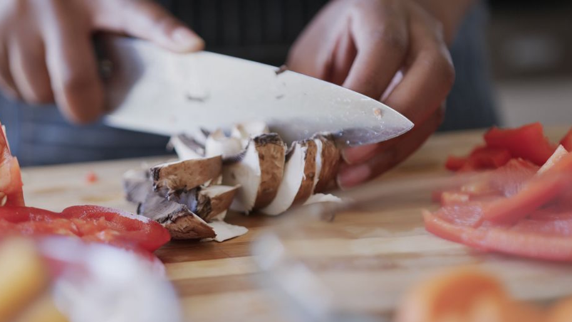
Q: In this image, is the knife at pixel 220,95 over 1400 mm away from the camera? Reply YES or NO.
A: NO
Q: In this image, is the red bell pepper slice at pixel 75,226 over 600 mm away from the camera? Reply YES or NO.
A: NO
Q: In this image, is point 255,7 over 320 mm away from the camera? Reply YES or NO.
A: YES
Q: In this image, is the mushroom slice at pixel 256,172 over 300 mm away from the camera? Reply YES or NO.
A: YES
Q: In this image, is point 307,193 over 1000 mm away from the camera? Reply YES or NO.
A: NO
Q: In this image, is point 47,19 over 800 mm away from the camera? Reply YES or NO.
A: NO
